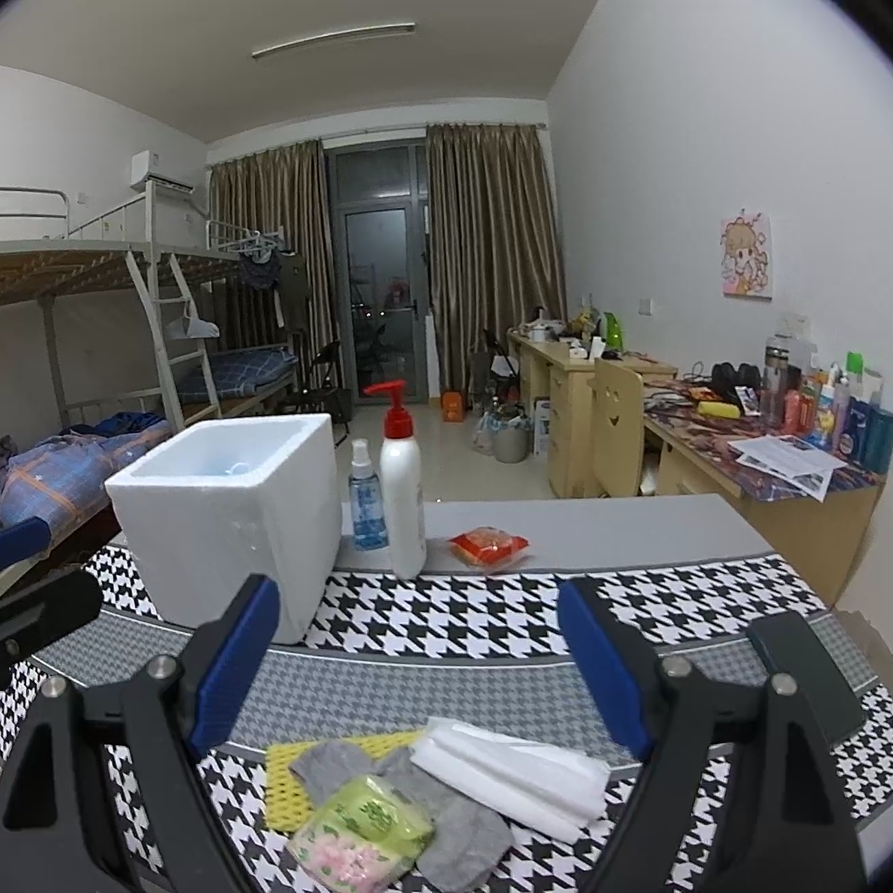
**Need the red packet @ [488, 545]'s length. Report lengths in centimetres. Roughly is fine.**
Approx. 9 cm

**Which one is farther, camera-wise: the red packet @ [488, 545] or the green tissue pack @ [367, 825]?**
The red packet

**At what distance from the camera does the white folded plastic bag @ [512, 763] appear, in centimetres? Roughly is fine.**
Approx. 20 cm

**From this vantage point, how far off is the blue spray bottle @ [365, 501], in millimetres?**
Approx. 467 mm

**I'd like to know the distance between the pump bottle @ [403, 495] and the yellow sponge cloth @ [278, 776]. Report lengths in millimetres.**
Approx. 267 mm

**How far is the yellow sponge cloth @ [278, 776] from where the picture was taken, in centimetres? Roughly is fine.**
Approx. 21 cm

